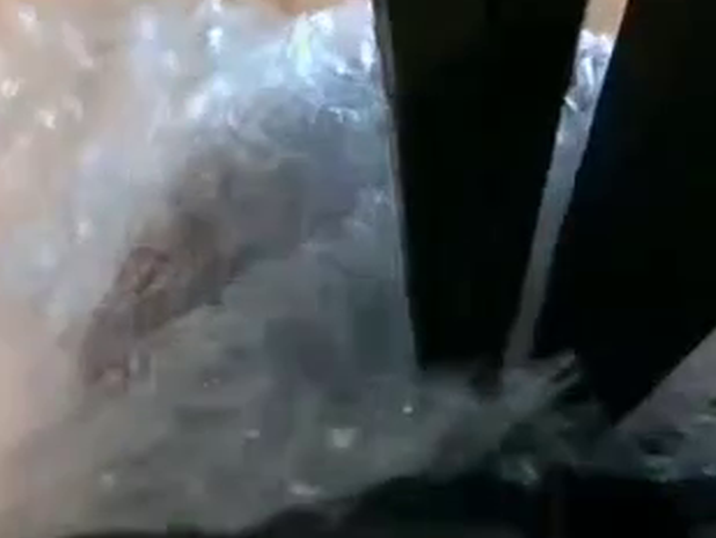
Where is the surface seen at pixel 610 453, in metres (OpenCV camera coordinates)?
(0.025, 0.019, 0.073)

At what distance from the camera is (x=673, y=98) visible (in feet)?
0.191

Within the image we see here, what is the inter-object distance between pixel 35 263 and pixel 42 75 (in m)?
0.039

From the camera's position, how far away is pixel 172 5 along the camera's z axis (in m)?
0.175

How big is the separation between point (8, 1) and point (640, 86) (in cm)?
16.2

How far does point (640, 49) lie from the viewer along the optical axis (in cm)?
6.1

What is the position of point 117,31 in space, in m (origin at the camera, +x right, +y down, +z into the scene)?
(-0.049, -0.050, 0.169)

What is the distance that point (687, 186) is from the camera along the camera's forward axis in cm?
5.7

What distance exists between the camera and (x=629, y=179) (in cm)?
6.3

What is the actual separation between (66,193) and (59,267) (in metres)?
0.015

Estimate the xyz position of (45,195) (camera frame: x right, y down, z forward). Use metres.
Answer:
(-0.060, -0.015, 0.161)

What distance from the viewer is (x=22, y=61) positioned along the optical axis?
0.168 meters

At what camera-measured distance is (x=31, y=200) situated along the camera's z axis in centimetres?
16.1

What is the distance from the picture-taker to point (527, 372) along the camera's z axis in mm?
80

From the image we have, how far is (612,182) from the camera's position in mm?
65
